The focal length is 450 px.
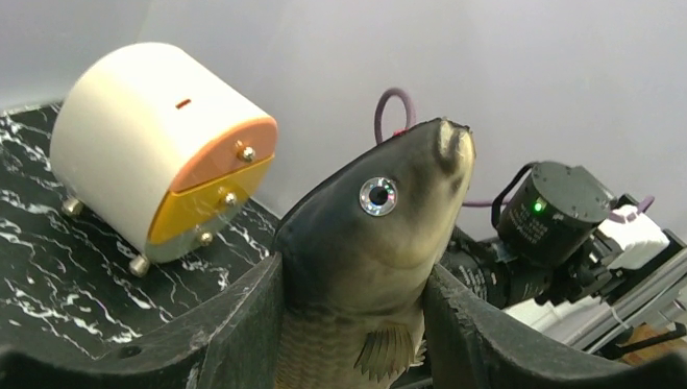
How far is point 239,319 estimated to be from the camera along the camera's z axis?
0.10 m

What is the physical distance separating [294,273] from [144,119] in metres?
0.44

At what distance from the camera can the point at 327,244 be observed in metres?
0.12

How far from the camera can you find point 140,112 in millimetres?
510

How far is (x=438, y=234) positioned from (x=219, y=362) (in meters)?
0.06

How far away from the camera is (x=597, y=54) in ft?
2.17

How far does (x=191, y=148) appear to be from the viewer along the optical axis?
497mm

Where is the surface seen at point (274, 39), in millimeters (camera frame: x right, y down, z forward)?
(-121, -275, 817)

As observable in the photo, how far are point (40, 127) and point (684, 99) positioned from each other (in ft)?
3.21

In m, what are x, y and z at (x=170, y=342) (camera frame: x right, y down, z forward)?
(-0.033, 0.028, 0.084)

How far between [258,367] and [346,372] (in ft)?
0.14

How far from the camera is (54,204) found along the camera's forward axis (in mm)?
623

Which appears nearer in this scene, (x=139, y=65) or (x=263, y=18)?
(x=139, y=65)

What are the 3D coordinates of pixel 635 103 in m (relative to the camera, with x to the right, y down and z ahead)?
(0.440, -0.137, 0.665)

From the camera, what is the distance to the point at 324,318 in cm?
13.4

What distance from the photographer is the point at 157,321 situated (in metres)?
0.10

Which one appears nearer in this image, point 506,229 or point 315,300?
point 315,300

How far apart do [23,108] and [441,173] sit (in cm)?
82.9

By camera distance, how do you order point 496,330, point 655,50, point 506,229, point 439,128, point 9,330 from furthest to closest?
1. point 655,50
2. point 9,330
3. point 506,229
4. point 439,128
5. point 496,330

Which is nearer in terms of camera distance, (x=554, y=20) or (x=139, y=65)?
(x=139, y=65)

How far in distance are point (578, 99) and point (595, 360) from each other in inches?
28.32

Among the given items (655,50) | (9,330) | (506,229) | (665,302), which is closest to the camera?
(506,229)

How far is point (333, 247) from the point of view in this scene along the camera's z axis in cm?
12.4
